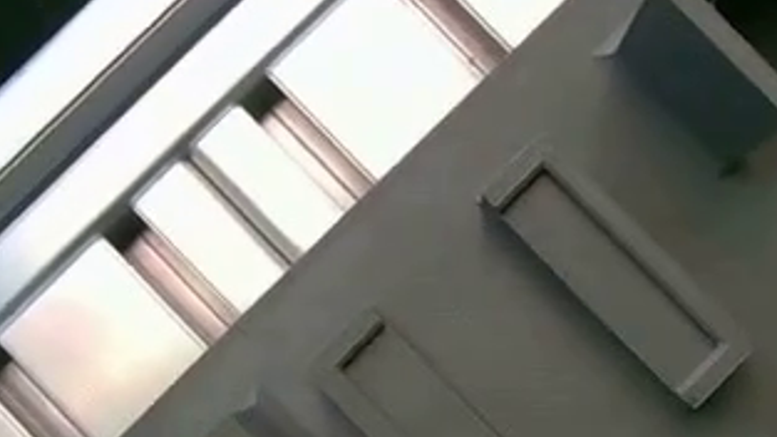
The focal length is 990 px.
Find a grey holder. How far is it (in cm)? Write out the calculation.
Pixel: (646, 301)
Opposite edges: (510, 165), (724, 379)
Apparent size = sqrt((724 - 510)**2 + (379 - 165)**2) = 303 px
Actual size ~ 5.7 cm
Distance from the camera = focal length * actual size / apparent size = 990 * 5.7 / 303 = 18.6 cm
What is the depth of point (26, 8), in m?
0.99
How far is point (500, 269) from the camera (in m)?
0.20
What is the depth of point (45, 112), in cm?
20.3
